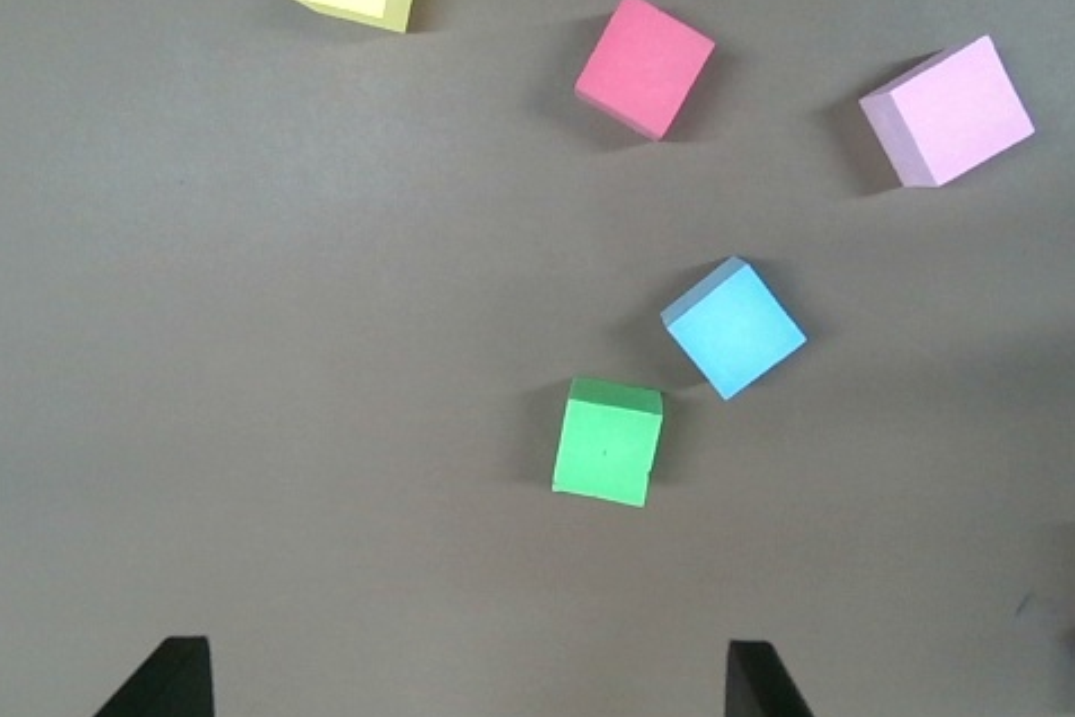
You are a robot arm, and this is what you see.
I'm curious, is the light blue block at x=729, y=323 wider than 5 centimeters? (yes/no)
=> Yes.
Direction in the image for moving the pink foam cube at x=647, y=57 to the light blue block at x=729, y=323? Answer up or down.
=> down
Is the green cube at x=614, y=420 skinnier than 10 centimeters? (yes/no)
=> Yes.
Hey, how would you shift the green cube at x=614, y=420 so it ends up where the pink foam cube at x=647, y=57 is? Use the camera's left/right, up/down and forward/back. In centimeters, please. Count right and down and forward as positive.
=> (1.5, -21.0, -4.5)
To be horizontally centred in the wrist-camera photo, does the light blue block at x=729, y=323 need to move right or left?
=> left
